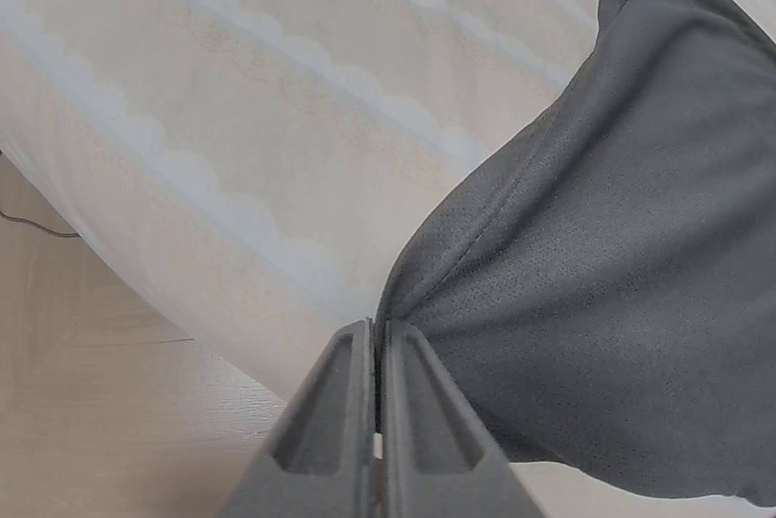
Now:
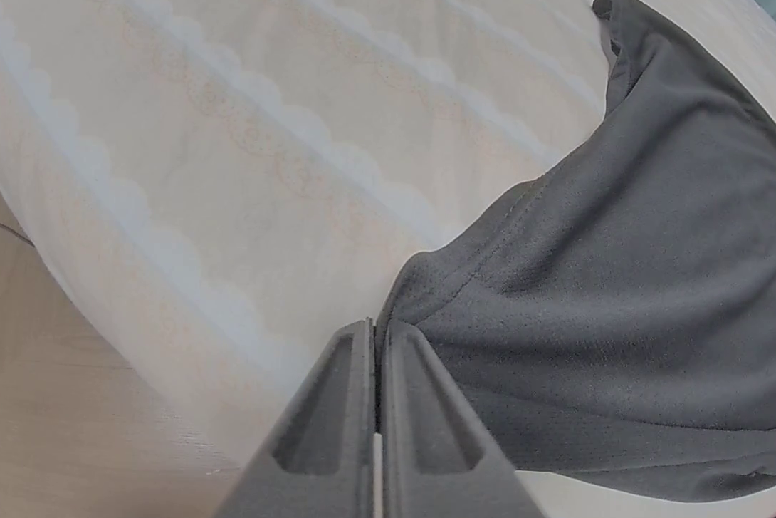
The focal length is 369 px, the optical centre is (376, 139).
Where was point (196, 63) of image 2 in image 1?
[198, 8]
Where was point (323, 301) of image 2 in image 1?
[335, 204]
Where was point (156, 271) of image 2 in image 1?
[175, 191]
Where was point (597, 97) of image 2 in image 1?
[589, 16]
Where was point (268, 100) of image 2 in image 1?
[270, 33]
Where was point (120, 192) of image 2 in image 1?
[137, 126]
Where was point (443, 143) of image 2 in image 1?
[439, 59]
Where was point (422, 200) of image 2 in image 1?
[423, 109]
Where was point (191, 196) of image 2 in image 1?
[204, 121]
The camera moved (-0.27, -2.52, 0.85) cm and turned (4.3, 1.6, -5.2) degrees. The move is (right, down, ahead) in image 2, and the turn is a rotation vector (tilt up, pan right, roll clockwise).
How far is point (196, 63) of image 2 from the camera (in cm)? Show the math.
Same point in image 1: (198, 8)
Lens distortion: too large to triangulate
Depth ≈ 16.5 cm
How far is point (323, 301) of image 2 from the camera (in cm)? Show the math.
Same point in image 1: (335, 204)
Lens distortion: too large to triangulate
Depth ≈ 12.3 cm
